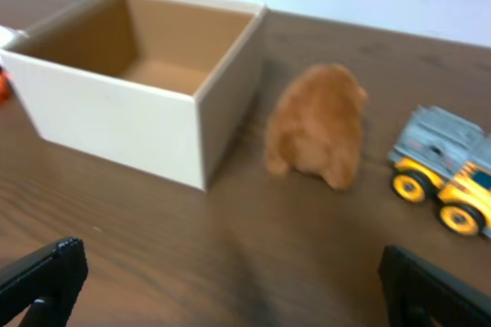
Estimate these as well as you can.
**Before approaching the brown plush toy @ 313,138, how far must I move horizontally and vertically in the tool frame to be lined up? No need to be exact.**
It's 7 centimetres right and 3 centimetres down in the gripper's frame.

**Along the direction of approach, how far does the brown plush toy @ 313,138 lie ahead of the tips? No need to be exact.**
The brown plush toy @ 313,138 is 17 centimetres ahead.

